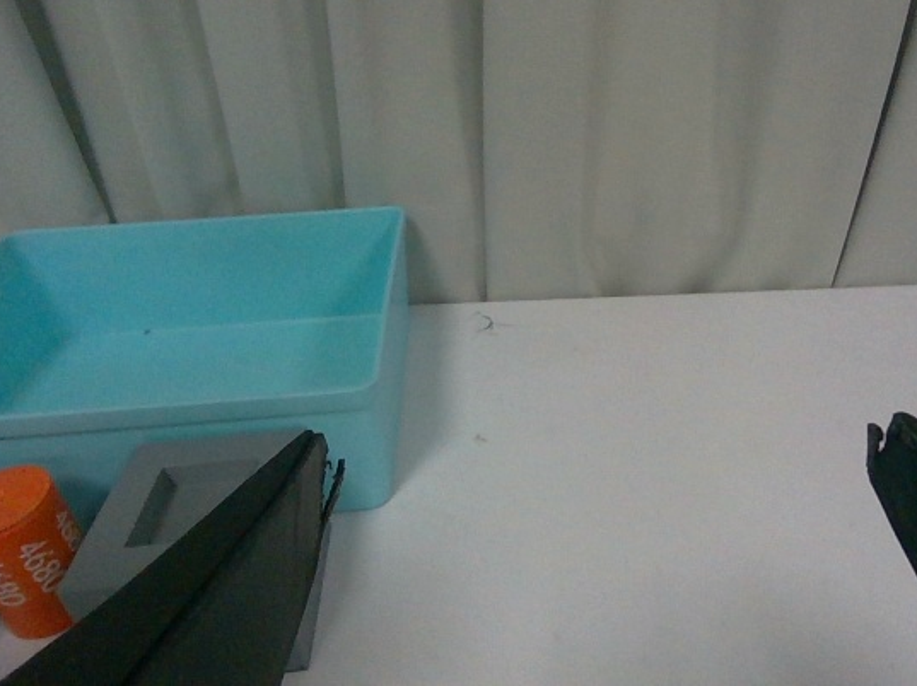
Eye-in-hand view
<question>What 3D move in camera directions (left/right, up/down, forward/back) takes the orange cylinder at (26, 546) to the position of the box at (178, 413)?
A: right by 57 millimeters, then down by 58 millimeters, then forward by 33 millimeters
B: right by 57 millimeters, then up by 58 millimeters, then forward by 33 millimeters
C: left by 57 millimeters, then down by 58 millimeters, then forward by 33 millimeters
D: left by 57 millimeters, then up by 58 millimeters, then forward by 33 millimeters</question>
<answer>B</answer>
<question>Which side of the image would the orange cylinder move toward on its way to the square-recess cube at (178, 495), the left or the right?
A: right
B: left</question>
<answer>A</answer>
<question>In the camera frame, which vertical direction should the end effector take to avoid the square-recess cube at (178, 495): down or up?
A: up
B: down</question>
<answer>A</answer>
